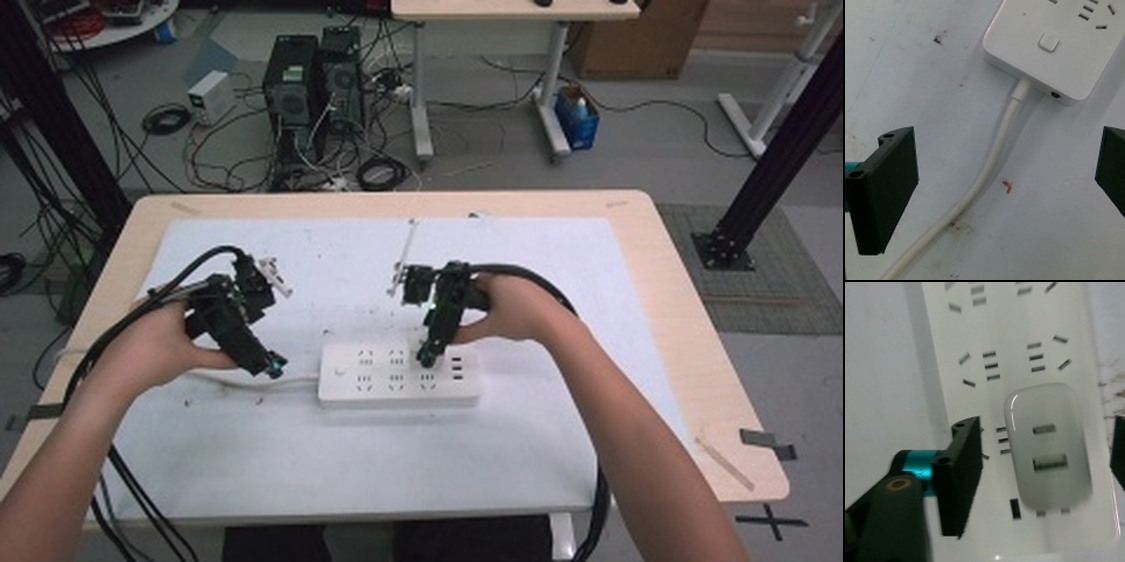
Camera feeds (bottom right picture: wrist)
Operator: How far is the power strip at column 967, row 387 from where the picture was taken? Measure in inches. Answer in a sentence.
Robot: Along the camera's viewing axis, the power strip at column 967, row 387 is 5.7 inches out.
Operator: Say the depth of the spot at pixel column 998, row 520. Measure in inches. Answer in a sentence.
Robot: The range from the camera to the spot at pixel column 998, row 520 is 5.8 inches.
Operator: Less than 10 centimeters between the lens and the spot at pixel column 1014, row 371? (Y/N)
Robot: N
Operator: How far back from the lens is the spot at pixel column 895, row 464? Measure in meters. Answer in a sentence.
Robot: The depth of the spot at pixel column 895, row 464 is 0.081 meters.
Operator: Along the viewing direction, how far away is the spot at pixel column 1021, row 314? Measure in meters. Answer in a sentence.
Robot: Measured from the camera, the spot at pixel column 1021, row 314 is 0.135 meters away.
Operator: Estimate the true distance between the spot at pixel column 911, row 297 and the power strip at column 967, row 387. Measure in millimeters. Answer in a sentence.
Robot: The segment joining the spot at pixel column 911, row 297 and the power strip at column 967, row 387 has a length of 82 millimeters.
